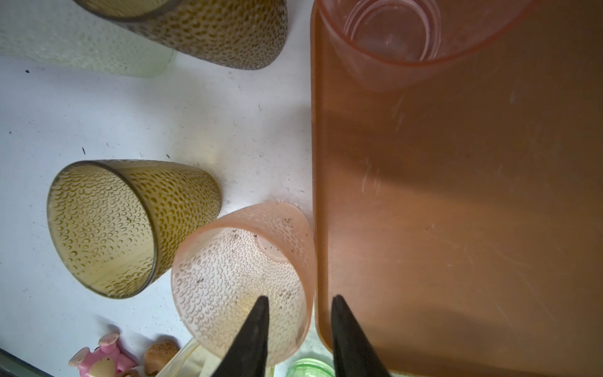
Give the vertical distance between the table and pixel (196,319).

7 cm

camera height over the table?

16 cm

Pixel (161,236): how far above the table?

7 cm

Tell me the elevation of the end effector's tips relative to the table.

8 cm

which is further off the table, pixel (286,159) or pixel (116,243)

pixel (116,243)

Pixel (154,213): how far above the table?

8 cm

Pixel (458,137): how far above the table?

0 cm

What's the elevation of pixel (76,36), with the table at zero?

7 cm

